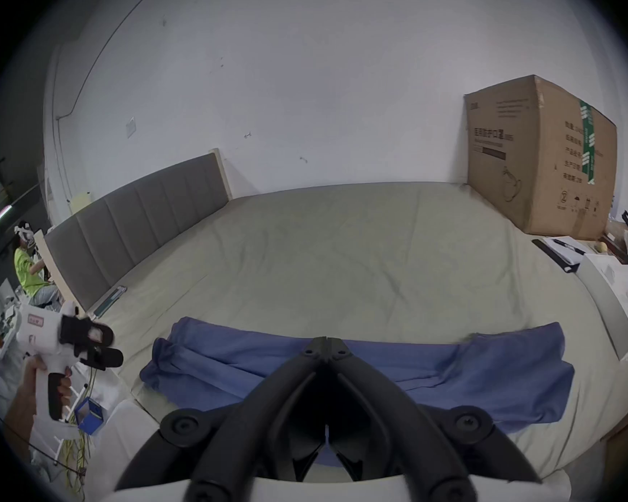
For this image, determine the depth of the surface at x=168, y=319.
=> 375 millimetres.
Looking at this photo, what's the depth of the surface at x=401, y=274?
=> 382 millimetres.
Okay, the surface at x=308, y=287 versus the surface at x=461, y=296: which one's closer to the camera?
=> The surface at x=461, y=296.
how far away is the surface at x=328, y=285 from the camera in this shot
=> 399 millimetres.
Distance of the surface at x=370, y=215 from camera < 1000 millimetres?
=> Yes.
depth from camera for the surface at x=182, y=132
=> 1191 millimetres.
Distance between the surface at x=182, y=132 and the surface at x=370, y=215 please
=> 1526 millimetres.
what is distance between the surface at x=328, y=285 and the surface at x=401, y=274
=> 147 millimetres.
